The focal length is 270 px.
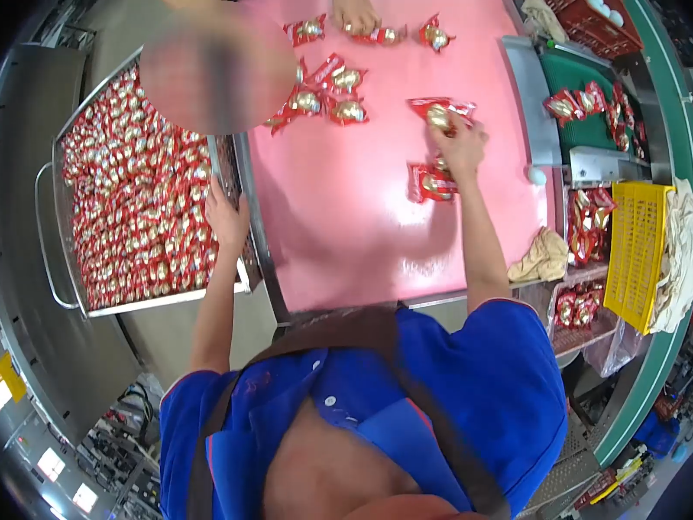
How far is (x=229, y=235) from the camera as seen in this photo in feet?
1.593

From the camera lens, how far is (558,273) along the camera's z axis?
56.7 centimetres

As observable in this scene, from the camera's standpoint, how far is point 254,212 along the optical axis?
612 mm

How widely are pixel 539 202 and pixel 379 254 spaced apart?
0.454 meters

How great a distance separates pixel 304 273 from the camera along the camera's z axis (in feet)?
2.118

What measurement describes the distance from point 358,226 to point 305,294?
220 millimetres

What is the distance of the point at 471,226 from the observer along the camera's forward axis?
0.431 meters

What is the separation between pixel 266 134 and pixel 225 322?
42.2 cm

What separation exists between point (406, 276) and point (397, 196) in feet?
0.619

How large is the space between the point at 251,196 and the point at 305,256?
19.7 cm

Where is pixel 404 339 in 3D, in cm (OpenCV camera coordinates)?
(6.1, 8.4, 27.0)

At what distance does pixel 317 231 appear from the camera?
0.607 meters

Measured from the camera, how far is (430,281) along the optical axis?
0.633 m

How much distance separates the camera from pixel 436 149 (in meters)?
0.514

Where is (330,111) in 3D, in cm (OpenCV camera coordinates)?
(-3.7, -32.4, 51.6)

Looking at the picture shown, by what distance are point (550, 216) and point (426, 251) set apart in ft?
1.252

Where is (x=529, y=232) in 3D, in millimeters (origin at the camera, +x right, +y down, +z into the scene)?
(480, -75, 579)

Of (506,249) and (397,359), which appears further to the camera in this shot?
(506,249)

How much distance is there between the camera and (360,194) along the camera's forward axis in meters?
0.583
